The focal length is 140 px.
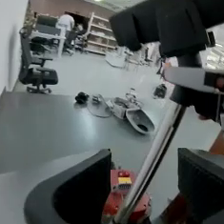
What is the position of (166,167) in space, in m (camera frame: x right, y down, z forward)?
(0.531, 0.588, 1.411)

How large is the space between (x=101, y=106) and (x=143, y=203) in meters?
1.649

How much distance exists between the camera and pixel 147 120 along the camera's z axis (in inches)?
77.21

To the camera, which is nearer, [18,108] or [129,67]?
[18,108]

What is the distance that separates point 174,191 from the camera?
46.19 inches

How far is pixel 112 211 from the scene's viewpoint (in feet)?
1.934

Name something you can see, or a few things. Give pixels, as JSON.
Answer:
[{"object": "thin metal wand", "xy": [160, 144]}]

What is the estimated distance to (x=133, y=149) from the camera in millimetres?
1550

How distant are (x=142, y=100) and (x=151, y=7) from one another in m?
2.676

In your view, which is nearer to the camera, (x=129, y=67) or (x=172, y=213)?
(x=172, y=213)

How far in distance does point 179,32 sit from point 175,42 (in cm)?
1.5

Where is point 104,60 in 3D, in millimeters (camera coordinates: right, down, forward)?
(-406, -2326, 6375)

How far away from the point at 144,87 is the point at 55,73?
288.0 centimetres

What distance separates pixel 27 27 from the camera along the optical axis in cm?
174.6

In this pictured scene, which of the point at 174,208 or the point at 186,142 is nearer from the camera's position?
the point at 174,208

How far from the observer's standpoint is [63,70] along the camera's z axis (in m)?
3.861

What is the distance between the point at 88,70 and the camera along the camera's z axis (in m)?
4.493

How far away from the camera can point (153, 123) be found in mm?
1896
